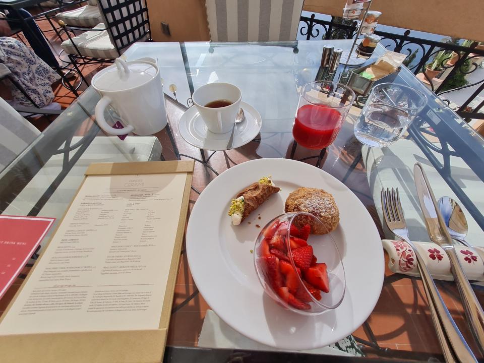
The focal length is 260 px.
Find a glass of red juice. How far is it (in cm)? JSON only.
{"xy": [321, 113], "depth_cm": 41.4}
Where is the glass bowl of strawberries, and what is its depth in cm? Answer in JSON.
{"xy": [299, 265], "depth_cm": 27.8}
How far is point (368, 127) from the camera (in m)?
0.476
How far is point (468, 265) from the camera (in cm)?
31.4
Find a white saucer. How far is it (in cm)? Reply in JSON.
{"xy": [219, 140], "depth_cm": 42.1}
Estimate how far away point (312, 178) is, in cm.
38.0
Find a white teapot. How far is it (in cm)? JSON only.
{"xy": [131, 97], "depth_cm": 37.9}
